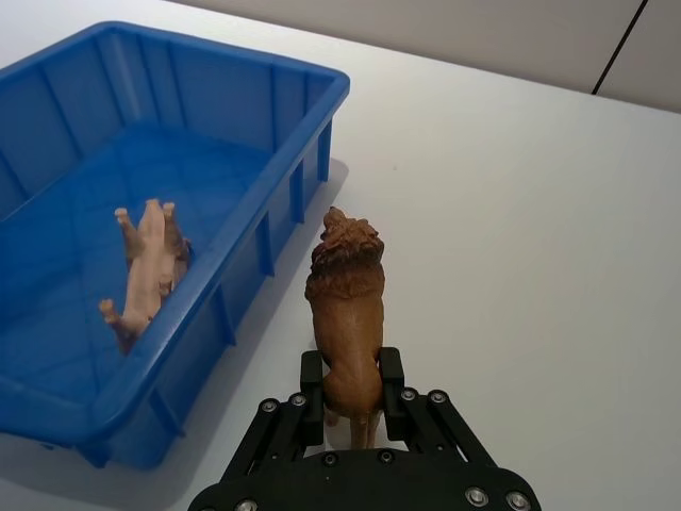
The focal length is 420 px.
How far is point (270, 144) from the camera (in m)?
0.308
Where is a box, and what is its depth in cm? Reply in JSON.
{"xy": [222, 53], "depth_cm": 27.3}
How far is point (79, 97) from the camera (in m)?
0.270
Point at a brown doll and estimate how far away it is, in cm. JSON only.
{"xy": [345, 305], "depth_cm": 16.5}
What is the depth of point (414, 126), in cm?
36.8
